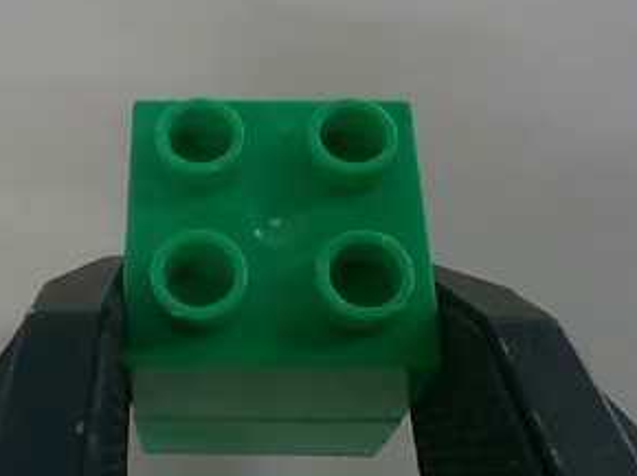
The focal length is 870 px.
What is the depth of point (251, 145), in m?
0.092
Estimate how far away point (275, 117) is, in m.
0.094
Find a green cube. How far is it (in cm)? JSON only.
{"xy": [277, 255], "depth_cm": 8.7}
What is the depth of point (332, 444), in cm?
9.8
